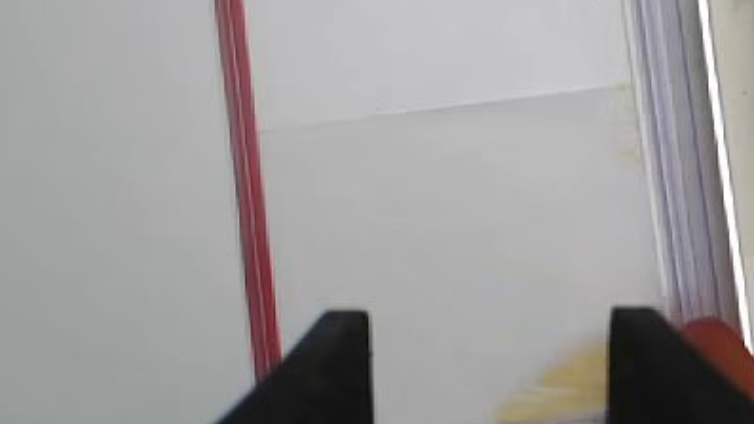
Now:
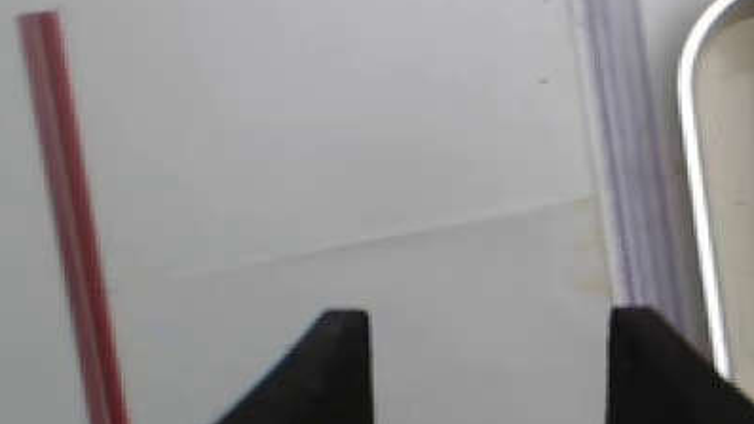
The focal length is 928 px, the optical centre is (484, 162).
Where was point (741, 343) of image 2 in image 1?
[746, 204]
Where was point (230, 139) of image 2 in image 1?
[355, 27]
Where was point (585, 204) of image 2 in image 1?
[624, 90]
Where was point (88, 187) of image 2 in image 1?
[246, 57]
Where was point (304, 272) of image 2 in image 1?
[405, 132]
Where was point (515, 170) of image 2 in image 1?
[570, 61]
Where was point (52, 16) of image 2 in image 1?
out of view
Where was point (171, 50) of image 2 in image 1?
out of view
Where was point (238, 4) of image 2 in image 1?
out of view
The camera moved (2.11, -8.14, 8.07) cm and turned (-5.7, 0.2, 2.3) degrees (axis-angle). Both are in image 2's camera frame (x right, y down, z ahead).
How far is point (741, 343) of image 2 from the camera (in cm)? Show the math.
Match in image 1: (746, 204)
Lens distortion: small
Corrected for the turn = (746, 204) rotated by (5.7, -0.2, -2.3) degrees = (742, 101)
Shift in y = 101 - 343 = -242 px
Pixels from centre = 101 - 162 = -61 px
Depth = (focal length * move down - pixels from centre * move ahead) / shift = (928 * (-8.14) - (-61) * 8.07) / (-242) = (-7553.92 - (-492.27)) / (-242) = -7061.65 / (-242) = 29.2 cm
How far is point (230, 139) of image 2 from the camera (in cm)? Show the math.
Match in image 1: (355, 27)
Lens distortion: small
Corrected for the turn = (355, 27) rotated by (5.7, -0.2, -2.3) degrees = (342, -64)
Shift in y = -64 - 139 = -203 px
Pixels from centre = -64 - 162 = -226 px
Depth = (focal length * move down - pixels from centre * move ahead) / shift = (928 * (-8.14) - (-226) * 8.07) / (-203) = (-7553.92 - (-1823.82)) / (-203) = -5730.1 / (-203) = 28.2 cm
